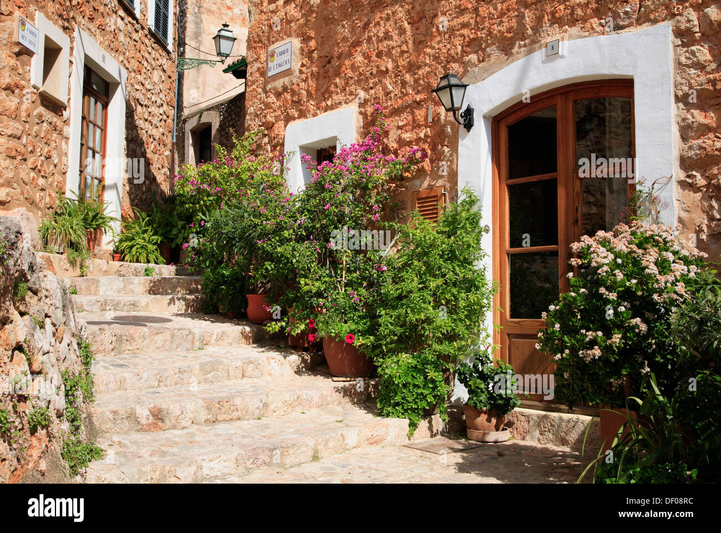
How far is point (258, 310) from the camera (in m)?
6.691
